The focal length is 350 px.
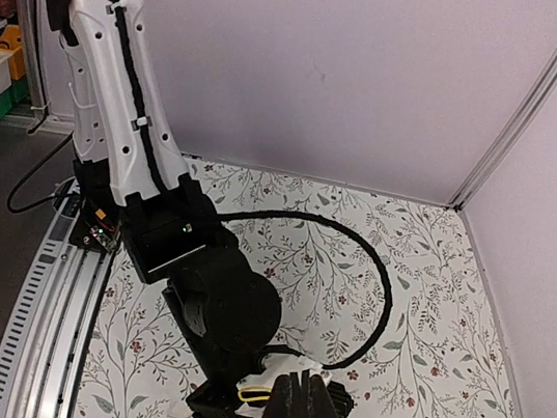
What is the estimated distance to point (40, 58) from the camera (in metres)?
0.570

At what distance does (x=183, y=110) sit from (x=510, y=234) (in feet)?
2.394

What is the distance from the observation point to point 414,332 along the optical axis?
0.545 meters

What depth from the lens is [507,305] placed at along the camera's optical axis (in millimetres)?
598

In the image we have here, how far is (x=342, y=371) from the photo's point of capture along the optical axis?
477 mm

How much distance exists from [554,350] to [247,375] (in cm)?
54.2

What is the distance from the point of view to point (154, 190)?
0.268 m

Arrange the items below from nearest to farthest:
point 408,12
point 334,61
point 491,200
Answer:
point 408,12 → point 334,61 → point 491,200

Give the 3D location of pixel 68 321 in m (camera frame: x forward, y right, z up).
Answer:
(0.427, -0.299, -0.158)

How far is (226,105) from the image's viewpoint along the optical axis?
0.673 metres

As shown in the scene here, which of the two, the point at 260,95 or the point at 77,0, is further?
the point at 260,95

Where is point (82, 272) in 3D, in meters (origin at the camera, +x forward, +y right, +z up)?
(0.481, -0.301, -0.096)

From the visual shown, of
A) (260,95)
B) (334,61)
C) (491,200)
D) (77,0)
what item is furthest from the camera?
(491,200)

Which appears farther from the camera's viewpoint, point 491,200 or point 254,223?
point 491,200

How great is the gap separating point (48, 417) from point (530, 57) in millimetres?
994

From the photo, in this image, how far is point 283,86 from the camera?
0.638 m

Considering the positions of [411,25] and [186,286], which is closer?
[186,286]

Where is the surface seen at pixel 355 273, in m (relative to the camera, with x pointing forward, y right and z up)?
(0.600, 0.133, -0.112)

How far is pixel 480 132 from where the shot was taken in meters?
0.677

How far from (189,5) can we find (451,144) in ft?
1.979

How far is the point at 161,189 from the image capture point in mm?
269

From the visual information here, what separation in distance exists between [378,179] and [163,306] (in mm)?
552

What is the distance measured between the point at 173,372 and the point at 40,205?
0.373 meters
